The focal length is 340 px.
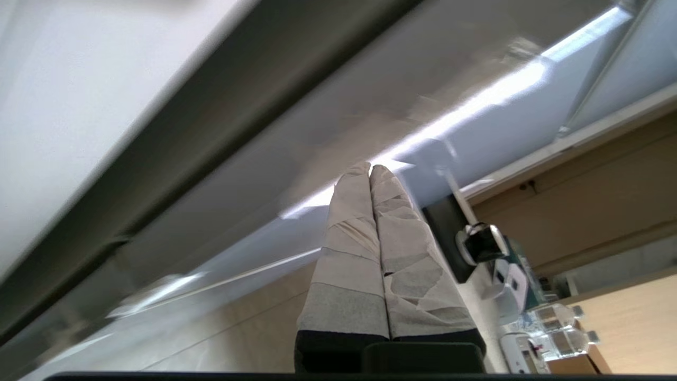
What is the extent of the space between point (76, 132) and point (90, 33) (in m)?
0.065

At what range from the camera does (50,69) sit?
133mm

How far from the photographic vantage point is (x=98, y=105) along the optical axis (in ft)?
0.540

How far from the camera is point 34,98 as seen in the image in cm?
14.2

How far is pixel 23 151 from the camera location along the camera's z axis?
0.167 metres

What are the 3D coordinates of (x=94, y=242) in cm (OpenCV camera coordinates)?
(-17.4, 3.7, 25.6)

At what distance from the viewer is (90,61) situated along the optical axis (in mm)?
139

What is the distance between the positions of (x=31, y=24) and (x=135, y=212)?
5.70 inches

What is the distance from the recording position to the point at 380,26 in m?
0.143

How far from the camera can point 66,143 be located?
0.178 metres

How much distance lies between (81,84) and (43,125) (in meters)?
0.030

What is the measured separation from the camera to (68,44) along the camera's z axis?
12.8cm

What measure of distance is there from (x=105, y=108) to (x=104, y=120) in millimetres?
12

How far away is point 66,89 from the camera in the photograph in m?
0.145

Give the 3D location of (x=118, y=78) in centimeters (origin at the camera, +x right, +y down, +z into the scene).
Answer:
(-9.5, -5.0, 15.5)

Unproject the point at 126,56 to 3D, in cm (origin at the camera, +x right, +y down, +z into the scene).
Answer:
(-8.6, -5.6, 14.6)
